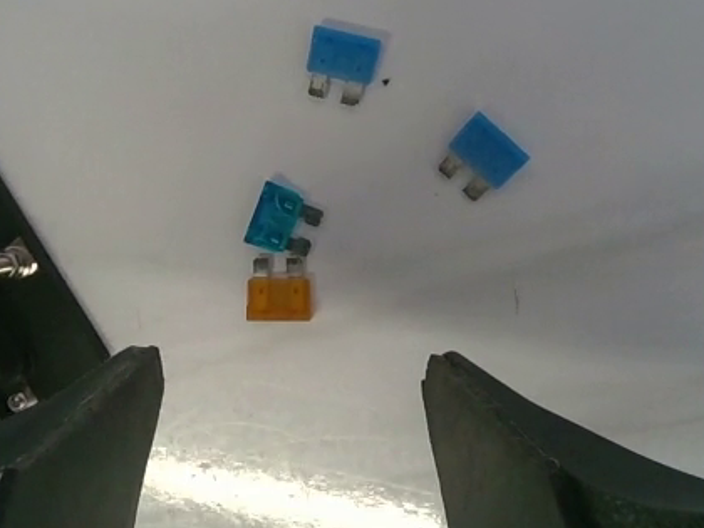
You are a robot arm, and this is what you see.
measured depth of the spot at pixel (408,185) (centimetres)	18.8
camera depth of the spot at pixel (124,399) (centimetres)	11.6
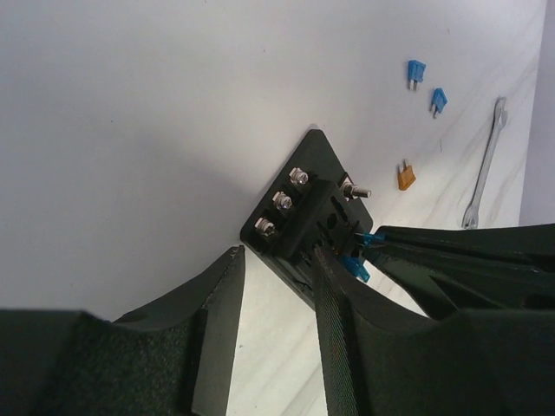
measured depth of the spot at pixel (221,22) (centimetres)	13.1
camera depth of the spot at pixel (100,76) (centimetres)	10.5
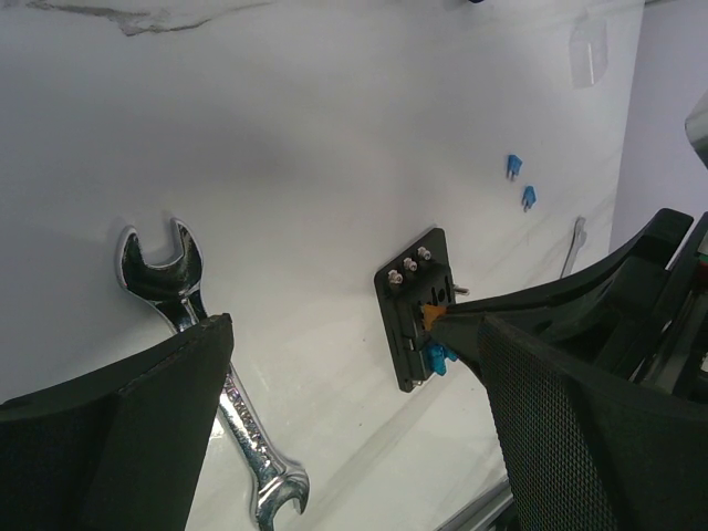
measured depth of the spot at pixel (158,378) (centimetres)	9.7
camera depth of the spot at pixel (427,51) (centimetres)	25.3
